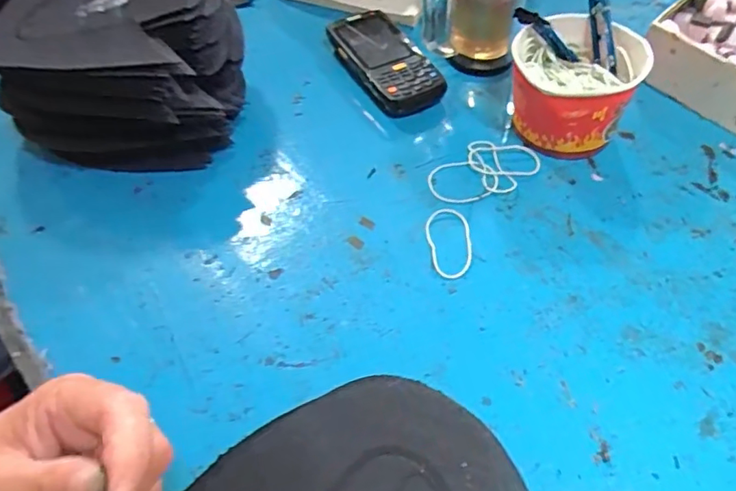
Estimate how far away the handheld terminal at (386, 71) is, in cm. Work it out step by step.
Edge pixels: (345, 18), (426, 109)
True span ≈ 12.5 cm
Span in pixels = √((426 − 345)² + (109 − 18)²) = 122 px
Focal length ≈ 550 px
Depth = focal length × true span ÷ span in pixels = 550 × 12.5 ÷ 122 = 56.4 cm
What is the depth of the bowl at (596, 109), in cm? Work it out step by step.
Edge pixels: (575, 12), (575, 158)
True span ≈ 13.4 cm
Span in pixels = 158 − 12 = 146 px
Depth = focal length × true span ÷ span in pixels = 550 × 13.4 ÷ 146 = 50.5 cm
